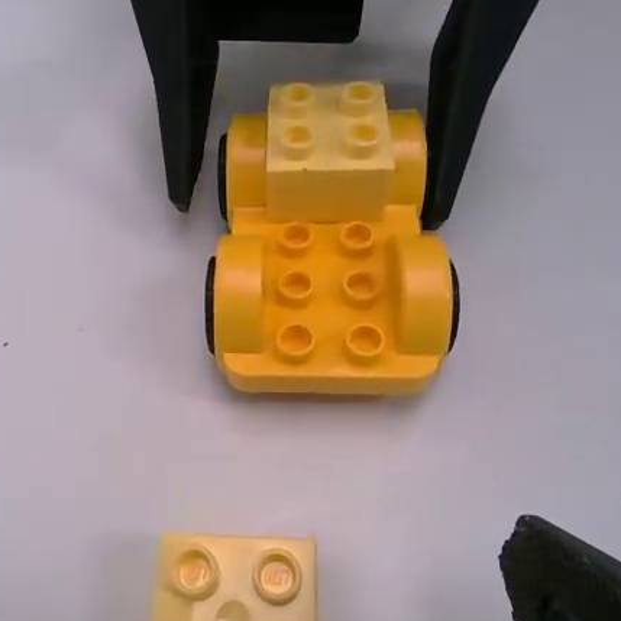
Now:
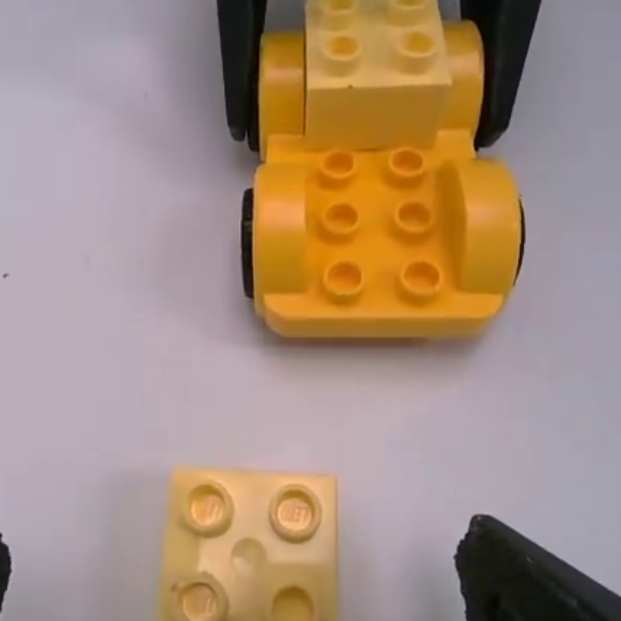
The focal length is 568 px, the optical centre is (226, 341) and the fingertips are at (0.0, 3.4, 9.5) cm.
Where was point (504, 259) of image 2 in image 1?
[438, 324]
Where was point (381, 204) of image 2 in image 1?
[332, 273]
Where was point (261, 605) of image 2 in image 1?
out of view
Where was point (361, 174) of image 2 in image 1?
[316, 245]
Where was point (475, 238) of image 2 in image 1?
[413, 305]
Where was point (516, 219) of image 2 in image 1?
[448, 288]
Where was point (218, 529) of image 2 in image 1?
[205, 592]
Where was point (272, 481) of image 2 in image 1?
[255, 545]
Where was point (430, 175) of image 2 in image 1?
[378, 247]
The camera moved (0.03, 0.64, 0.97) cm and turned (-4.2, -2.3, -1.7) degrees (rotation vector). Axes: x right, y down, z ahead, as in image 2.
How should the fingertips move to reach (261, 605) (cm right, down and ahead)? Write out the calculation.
In image 1: out of view, so can't triangulate
Depth ~ 9.7 cm
Right of the camera = (x - centre x) * depth / focal length = (261 - 226) * 9.7 / 568 = 0.6 cm
Down from the camera = (y - centre y) * depth / focal length = (605 - 341) * 9.7 / 568 = 4.5 cm
Offset = (right, down, depth) - fingertips = (0.6, 4.5, 9.7) - (0.0, 3.4, 9.5) = (0.6, 1.1, 0.2) cm
If I closed now, would that point be between the fingertips? maybe
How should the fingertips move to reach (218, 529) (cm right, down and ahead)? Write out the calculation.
In image 1: (205, 592)
Lens distortion: small, but the shift is too small to rely on once the turn is undone
Depth ~ 10.1 cm
Right of the camera = (x - centre x) * depth / focal length = (218 - 226) * 10.1 / 568 = -0.1 cm
Down from the camera = (y - centre y) * depth / focal length = (529 - 341) * 10.1 / 568 = 3.3 cm
Offset = (right, down, depth) - fingertips = (-0.1, 3.3, 10.1) - (0.0, 3.4, 9.5) = (-0.1, -0.1, 0.6) cm
If I closed now, would that point be between the fingertips? maybe
